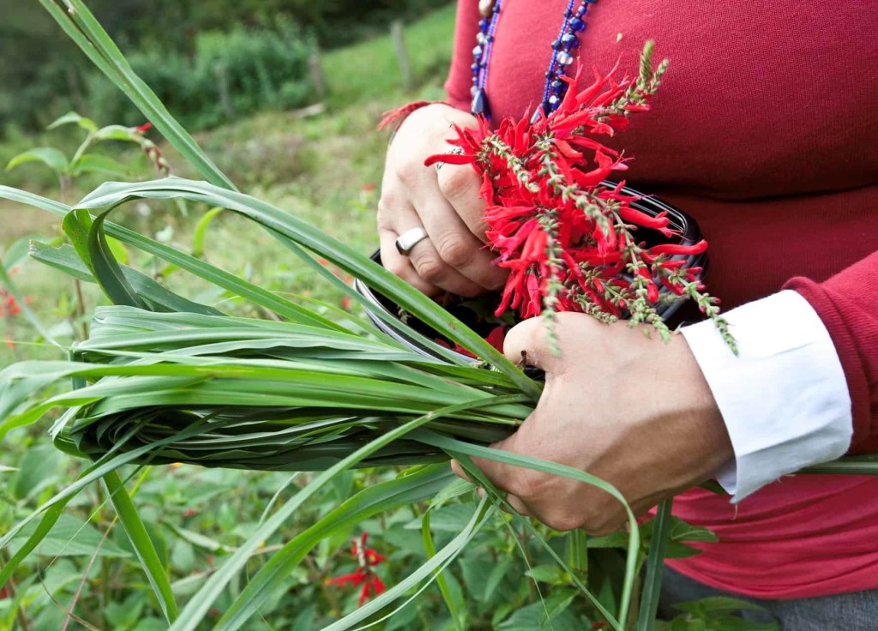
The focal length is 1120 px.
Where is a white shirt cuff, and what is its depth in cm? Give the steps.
Location: (774, 390)
Endpoints: (762, 300), (784, 474)
Size in the image = sqrt((784 - 762)**2 + (474 - 300)**2) = 175 px
Actual size ~ 8.4 cm
Distance from the camera = focal length * actual size / size in the image = 1120 * 8.4 / 175 = 53.8 cm
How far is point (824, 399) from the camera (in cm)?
53.7
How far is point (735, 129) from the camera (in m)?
0.630
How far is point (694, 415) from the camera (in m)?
0.541
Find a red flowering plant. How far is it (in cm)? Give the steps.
Location: (579, 211)
Endpoints: (526, 116), (665, 337)
Size in the image = sqrt((665 - 526)**2 + (337 - 116)**2) = 261 px
Actual size ~ 12.9 cm
Distance from the camera = focal length * actual size / size in the image = 1120 * 12.9 / 261 = 55.4 cm
